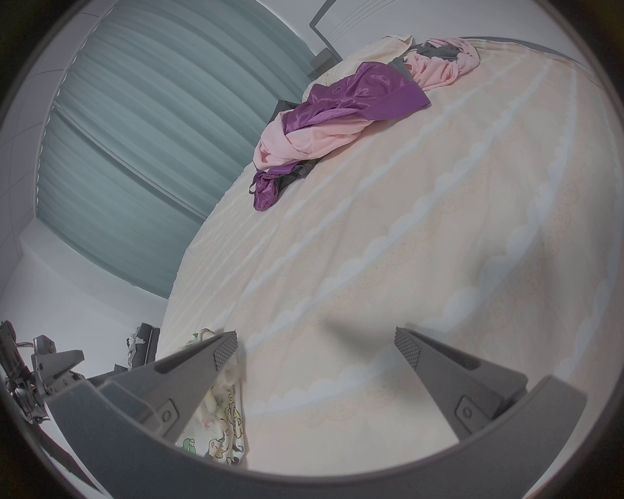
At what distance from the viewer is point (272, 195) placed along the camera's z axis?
321 mm

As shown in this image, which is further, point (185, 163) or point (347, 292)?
point (185, 163)

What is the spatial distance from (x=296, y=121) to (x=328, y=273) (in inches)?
10.68

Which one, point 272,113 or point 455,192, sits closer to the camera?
point 455,192

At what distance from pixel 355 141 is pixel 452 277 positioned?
260 millimetres

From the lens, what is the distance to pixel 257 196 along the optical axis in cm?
35.0

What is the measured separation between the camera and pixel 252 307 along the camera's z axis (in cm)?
21.6

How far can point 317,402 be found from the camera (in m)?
0.10

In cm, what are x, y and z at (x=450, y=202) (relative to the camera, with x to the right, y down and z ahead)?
(11.2, -3.8, 10.8)

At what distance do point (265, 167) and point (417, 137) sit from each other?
0.855 feet

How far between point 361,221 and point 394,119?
20.3cm

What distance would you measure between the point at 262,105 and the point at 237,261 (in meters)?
1.40

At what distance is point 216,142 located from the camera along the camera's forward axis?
1.12m

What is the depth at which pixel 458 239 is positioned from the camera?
0.311 feet

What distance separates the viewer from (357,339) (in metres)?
0.11

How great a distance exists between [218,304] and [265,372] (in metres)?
0.20

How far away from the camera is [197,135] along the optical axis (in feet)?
3.39

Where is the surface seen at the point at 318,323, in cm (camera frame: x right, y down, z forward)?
(0.6, 6.4, 14.1)

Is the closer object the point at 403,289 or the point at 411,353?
the point at 411,353

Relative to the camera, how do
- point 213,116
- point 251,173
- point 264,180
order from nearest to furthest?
point 264,180 → point 251,173 → point 213,116

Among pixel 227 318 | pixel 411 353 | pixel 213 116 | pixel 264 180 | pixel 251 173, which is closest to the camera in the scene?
pixel 411 353

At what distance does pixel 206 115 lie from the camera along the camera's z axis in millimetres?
961

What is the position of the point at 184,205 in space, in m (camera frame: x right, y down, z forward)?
(-1.203, -0.428, 1.330)
